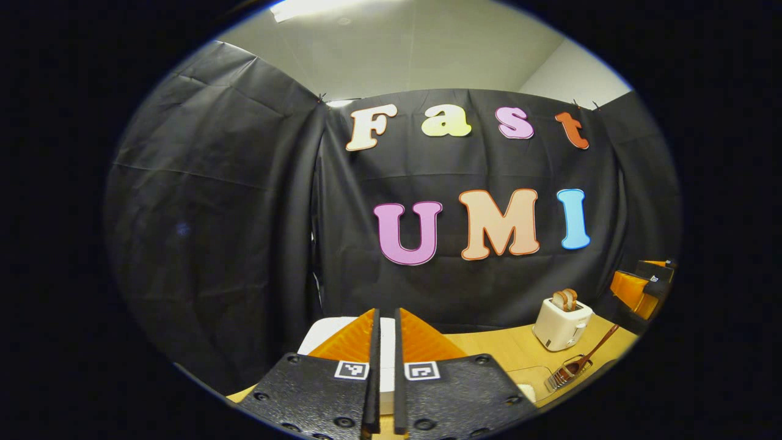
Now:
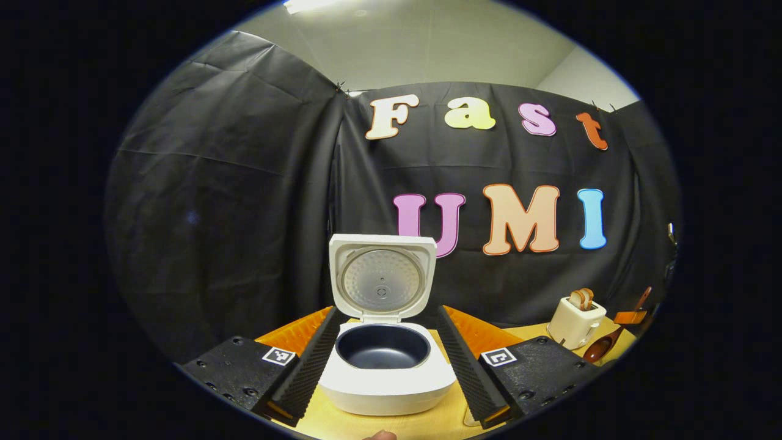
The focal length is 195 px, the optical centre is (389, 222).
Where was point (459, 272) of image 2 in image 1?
[440, 277]
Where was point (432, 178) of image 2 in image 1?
[410, 187]
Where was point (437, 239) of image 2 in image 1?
[417, 247]
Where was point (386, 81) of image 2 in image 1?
[369, 90]
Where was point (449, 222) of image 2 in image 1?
[427, 230]
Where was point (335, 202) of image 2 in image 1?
[317, 213]
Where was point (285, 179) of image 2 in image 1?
[268, 192]
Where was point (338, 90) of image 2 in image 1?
[319, 102]
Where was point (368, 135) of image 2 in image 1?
[348, 147]
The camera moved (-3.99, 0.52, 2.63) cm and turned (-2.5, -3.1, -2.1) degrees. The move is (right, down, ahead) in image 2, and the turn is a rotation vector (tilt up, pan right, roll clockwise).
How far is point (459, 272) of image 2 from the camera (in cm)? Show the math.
Same point in image 1: (440, 277)
Lens distortion: too large to triangulate
Depth ≈ 71.8 cm
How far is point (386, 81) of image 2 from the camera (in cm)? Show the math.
Same point in image 1: (369, 90)
Lens distortion: too large to triangulate
Depth ≈ 94.4 cm
